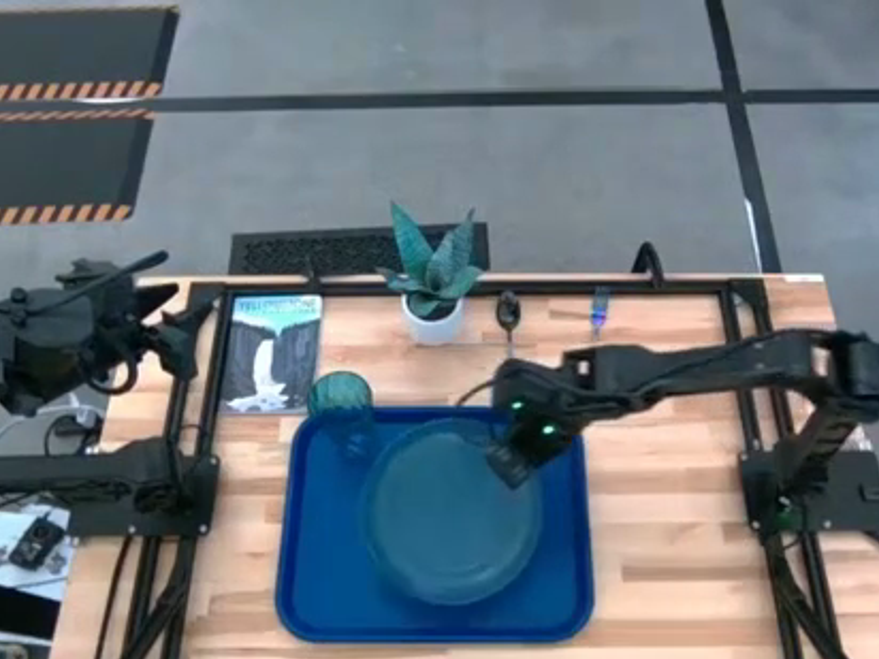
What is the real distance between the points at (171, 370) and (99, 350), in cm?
6.9
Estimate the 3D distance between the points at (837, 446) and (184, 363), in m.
0.745
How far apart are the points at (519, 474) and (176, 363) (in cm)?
40.9
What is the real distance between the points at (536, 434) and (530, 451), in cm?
2.5
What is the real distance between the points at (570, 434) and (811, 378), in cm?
27.9
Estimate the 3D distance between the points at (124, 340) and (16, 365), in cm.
10.8
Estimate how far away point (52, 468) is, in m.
0.843
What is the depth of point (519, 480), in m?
0.830
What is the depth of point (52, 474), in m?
0.840
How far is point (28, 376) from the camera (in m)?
0.629
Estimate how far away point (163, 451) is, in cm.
92.2
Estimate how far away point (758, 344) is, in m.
0.685
